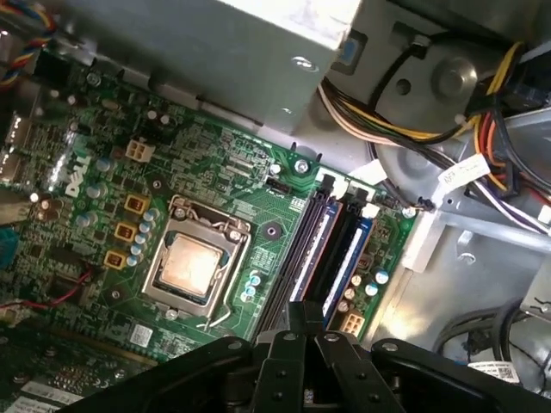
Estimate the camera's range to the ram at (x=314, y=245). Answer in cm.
19.2 cm

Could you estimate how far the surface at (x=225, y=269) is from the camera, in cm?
20.8 cm

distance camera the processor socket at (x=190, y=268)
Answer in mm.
207 mm

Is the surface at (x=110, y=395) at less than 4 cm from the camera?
nope

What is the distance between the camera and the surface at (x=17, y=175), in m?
0.202 m

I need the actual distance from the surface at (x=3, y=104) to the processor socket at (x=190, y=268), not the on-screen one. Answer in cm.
12.4 cm

